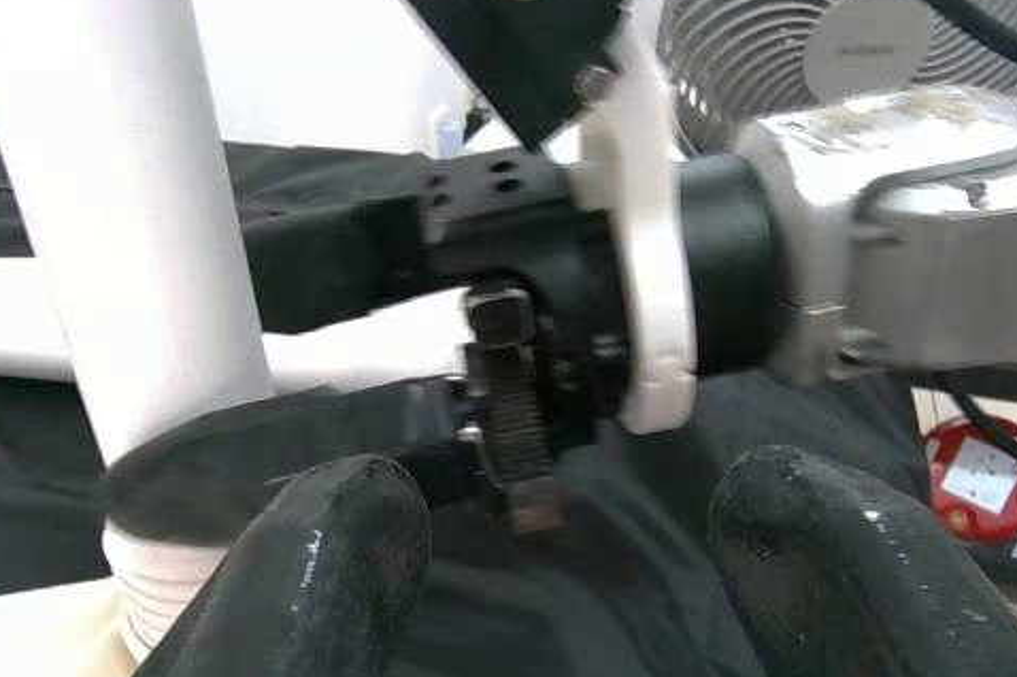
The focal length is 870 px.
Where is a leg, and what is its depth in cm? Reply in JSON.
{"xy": [113, 209], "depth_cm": 15.5}
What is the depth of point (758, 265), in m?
0.171
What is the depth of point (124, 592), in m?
0.178
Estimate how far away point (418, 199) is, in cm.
17.8
